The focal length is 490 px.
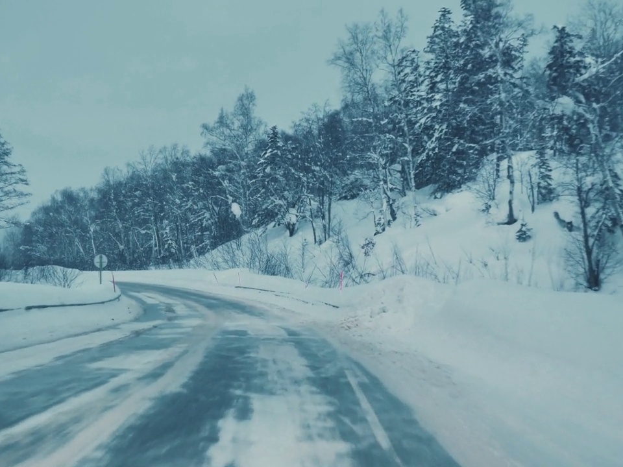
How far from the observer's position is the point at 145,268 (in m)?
58.3

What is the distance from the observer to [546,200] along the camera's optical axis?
28.5 m

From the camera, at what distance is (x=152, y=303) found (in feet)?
69.3

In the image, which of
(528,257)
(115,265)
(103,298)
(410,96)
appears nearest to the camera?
(103,298)

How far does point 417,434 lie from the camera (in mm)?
4131

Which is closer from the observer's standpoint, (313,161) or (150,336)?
(150,336)

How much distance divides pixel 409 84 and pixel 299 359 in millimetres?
31206

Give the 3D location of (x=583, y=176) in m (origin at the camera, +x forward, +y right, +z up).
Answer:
(22.58, 11.95, 2.51)

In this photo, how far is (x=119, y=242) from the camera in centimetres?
6204

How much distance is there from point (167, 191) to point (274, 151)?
17237 millimetres

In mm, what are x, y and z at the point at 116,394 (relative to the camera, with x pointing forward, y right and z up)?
(4906, -1989, -1645)

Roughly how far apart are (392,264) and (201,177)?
30.4 m

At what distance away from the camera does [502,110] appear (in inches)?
1036

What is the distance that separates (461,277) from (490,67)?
13368mm

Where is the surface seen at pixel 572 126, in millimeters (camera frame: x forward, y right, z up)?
(23066, 11761, 4824)

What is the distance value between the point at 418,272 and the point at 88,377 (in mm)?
16101

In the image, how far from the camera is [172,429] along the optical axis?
3899mm

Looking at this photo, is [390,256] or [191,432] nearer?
[191,432]

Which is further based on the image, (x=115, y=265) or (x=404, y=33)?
(x=115, y=265)

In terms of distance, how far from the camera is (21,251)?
45.2 meters

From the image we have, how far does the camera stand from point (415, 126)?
34208mm

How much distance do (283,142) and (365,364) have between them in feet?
128

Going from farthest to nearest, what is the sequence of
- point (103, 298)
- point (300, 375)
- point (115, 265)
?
point (115, 265)
point (103, 298)
point (300, 375)
